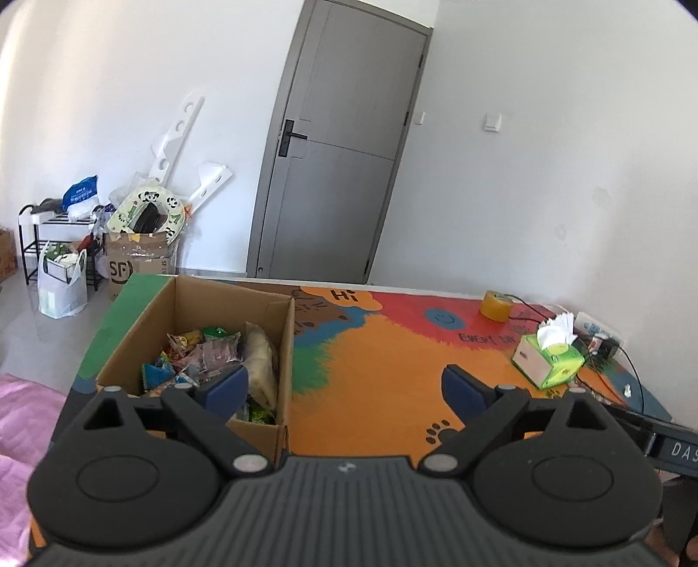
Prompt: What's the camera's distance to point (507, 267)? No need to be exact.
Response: 117 cm

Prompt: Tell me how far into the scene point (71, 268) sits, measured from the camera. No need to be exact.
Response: 122 cm

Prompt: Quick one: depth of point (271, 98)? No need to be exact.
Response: 160 cm

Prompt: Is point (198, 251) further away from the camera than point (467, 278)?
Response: yes

